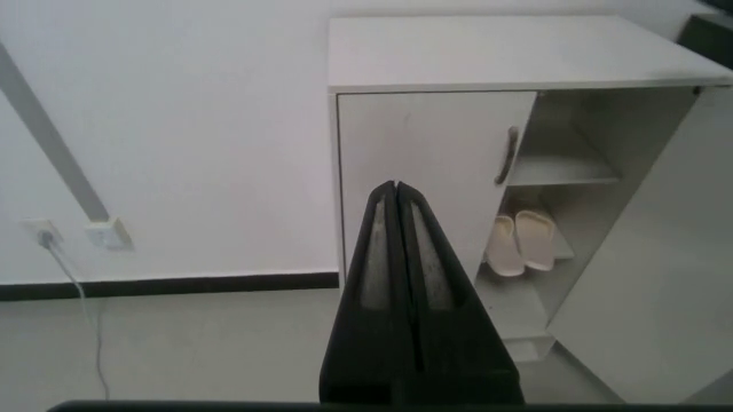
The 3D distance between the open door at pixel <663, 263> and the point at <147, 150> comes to 0.977 metres.
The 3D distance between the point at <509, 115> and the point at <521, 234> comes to 0.415 metres.
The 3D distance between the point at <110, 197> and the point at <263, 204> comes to 0.343 metres.
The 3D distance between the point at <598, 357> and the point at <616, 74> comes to 0.609 metres.
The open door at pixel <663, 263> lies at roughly 0.609 metres from the camera.
